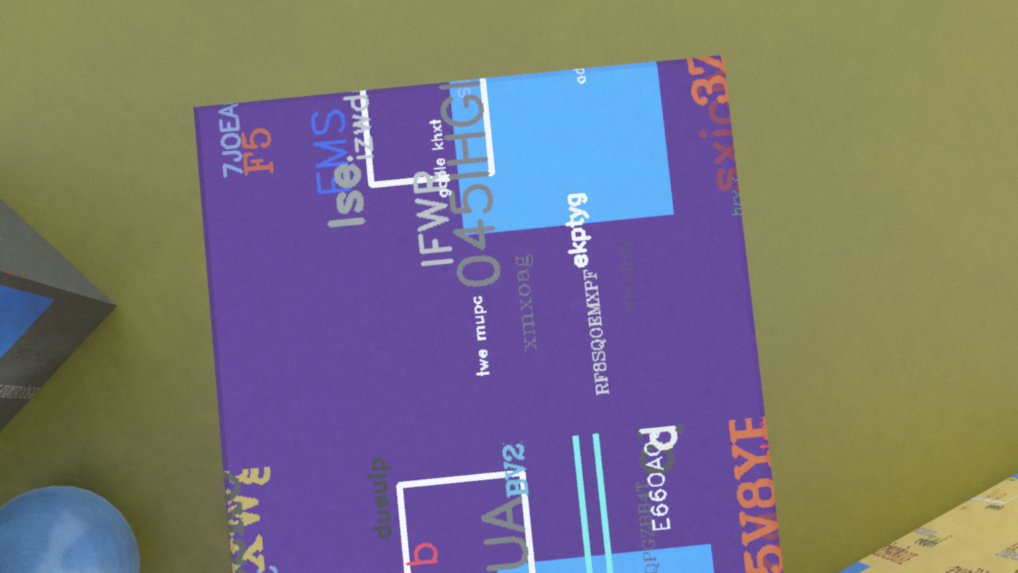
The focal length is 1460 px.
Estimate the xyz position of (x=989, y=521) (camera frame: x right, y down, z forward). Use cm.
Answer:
(10.9, 5.3, 33.1)

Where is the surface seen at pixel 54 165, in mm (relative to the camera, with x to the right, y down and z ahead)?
(-116, -31, 372)

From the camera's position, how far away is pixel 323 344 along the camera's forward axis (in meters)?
0.186

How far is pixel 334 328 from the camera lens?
18.6 centimetres

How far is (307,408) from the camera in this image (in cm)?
18.5

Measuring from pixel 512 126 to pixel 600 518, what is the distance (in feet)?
0.168

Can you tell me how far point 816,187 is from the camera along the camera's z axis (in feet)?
1.219

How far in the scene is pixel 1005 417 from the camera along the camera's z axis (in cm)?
36.6

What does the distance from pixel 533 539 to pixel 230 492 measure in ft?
0.127

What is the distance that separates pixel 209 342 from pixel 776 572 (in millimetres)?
215

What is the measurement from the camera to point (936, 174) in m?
0.372

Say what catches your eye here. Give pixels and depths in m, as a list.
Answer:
- box (487,328): 0.186 m

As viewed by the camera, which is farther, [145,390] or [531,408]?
[145,390]

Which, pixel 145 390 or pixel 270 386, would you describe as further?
pixel 145 390

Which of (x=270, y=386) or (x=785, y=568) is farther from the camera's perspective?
(x=785, y=568)

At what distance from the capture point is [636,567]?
18.4cm

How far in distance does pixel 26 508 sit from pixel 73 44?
12.0cm

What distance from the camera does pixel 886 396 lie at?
36.7cm
